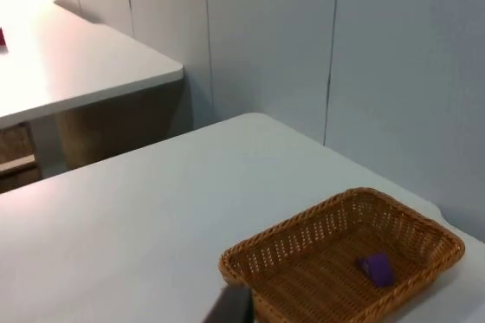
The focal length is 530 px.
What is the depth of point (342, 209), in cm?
80.2
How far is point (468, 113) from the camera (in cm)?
79.2
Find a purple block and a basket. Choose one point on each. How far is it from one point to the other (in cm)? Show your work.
Purple block: pixel (376, 267), depth ≈ 71.4 cm
Basket: pixel (316, 301), depth ≈ 68.4 cm
Gap across the image ≈ 9.2 cm
Depth gap = 71.4 - 68.4 = 3.0 cm
Distance = √(gap across the image² + depth gap²) = √(9.2² + 3.0²) = 9.7 cm
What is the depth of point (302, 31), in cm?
101.2
